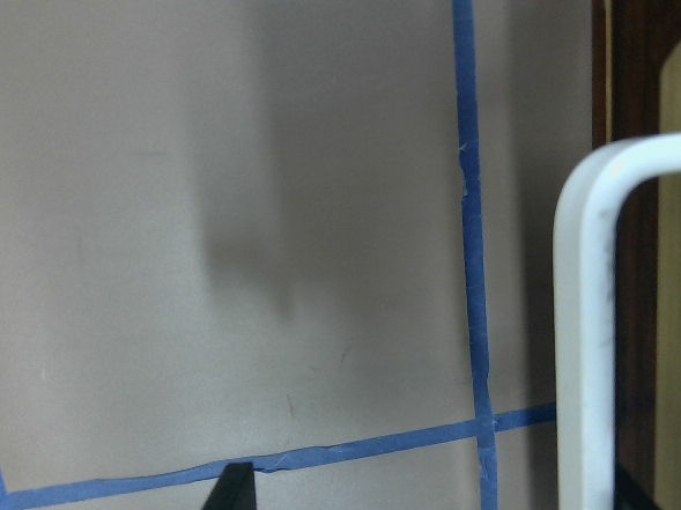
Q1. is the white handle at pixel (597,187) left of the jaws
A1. No

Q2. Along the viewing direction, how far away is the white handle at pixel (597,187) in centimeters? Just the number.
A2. 14.1

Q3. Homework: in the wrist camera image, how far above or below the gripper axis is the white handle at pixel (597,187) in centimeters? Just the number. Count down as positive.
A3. -8.3

